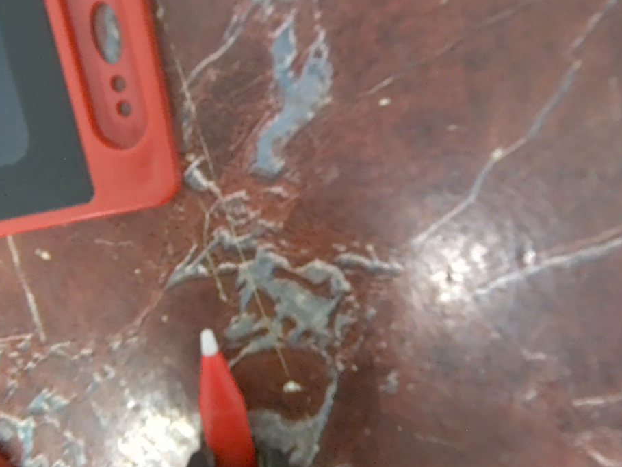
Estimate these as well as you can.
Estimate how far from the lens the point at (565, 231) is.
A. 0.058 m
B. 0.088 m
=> B.
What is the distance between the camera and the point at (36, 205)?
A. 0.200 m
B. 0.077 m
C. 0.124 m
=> B.
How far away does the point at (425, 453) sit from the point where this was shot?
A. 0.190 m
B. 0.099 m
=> B.
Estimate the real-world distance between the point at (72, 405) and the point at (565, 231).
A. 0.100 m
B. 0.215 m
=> A.
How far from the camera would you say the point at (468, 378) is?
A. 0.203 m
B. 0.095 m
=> B.
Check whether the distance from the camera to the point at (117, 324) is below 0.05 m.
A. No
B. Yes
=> A.
